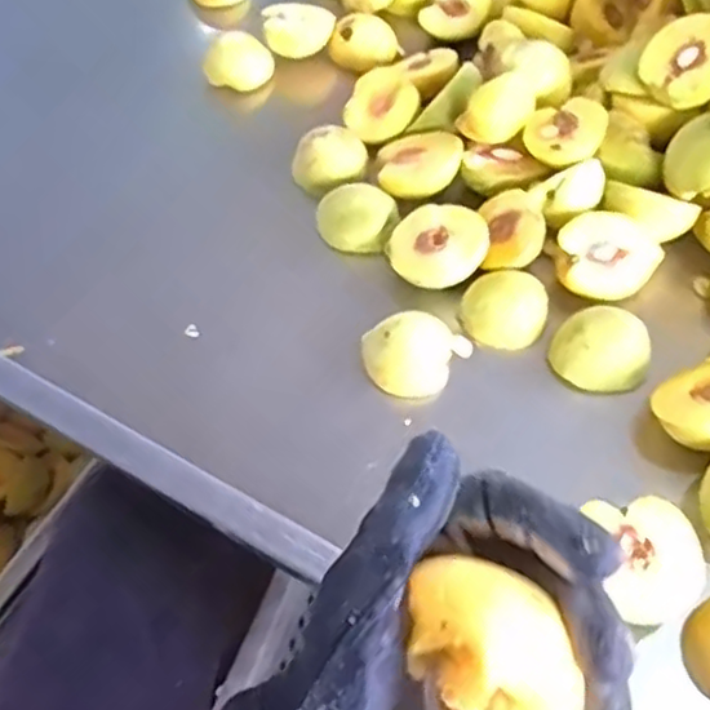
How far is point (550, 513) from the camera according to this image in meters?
0.267

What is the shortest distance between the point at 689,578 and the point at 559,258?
0.232 metres

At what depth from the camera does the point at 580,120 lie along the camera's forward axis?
590mm

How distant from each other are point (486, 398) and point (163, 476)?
0.695 ft

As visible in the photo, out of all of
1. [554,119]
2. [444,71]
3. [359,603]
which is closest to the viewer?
[359,603]

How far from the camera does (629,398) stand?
543mm

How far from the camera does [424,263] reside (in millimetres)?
573

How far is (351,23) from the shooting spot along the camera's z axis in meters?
0.729

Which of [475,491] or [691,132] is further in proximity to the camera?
[691,132]

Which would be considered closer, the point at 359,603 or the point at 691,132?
the point at 359,603

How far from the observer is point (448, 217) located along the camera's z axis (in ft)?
1.945

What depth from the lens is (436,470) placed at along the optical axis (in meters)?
0.273

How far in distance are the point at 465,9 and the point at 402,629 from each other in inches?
24.40

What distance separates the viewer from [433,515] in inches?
10.79

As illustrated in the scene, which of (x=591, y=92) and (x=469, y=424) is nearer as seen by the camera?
(x=469, y=424)

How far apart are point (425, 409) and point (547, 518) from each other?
276 mm

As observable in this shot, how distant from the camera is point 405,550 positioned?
0.269 metres

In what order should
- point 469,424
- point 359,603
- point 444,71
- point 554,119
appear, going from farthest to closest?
1. point 444,71
2. point 554,119
3. point 469,424
4. point 359,603

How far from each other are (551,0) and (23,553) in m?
0.634

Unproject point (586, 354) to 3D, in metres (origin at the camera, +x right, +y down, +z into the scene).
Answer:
(0.150, -0.001, 0.532)

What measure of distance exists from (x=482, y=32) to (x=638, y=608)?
49.5 cm

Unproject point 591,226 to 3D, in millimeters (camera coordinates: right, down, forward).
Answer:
(166, -90, 572)

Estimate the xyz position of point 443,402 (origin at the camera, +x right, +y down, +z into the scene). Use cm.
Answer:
(5.8, 3.1, 54.1)
